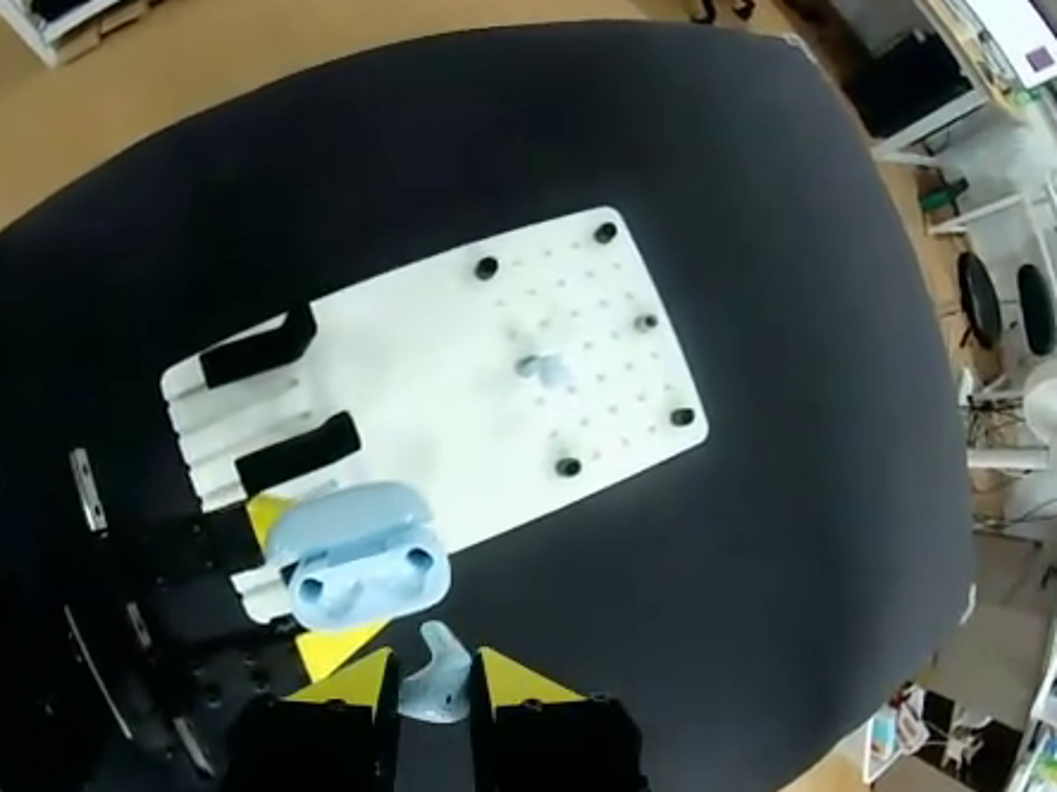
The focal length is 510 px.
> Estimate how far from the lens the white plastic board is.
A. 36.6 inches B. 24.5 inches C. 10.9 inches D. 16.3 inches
C
